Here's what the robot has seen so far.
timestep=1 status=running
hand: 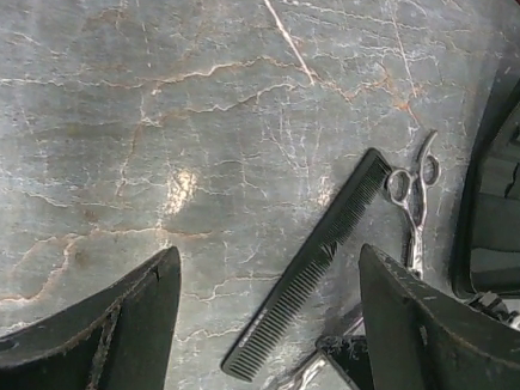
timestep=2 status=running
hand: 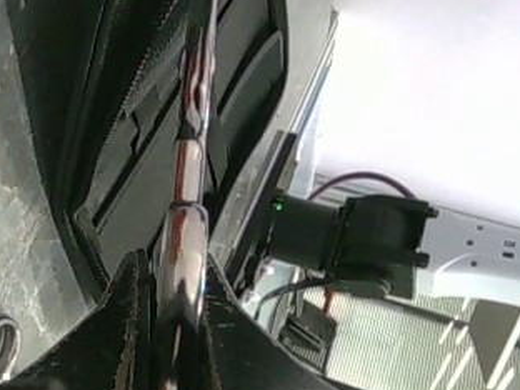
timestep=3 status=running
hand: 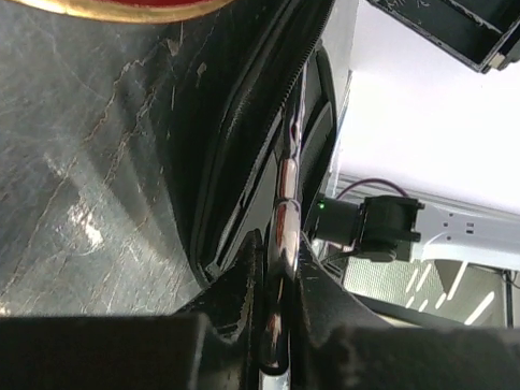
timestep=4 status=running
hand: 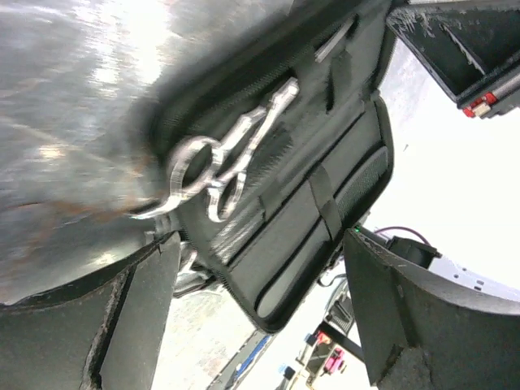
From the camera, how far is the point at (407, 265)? The depth is 10.0 cm.
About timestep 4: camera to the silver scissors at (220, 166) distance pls It's roughly 14.5 cm from the lens.
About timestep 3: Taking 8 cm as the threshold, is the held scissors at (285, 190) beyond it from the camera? yep
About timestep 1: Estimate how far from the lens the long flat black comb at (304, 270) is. The camera is 32.1 cm from the long flat black comb at (304, 270).
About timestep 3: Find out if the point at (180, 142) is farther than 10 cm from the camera yep
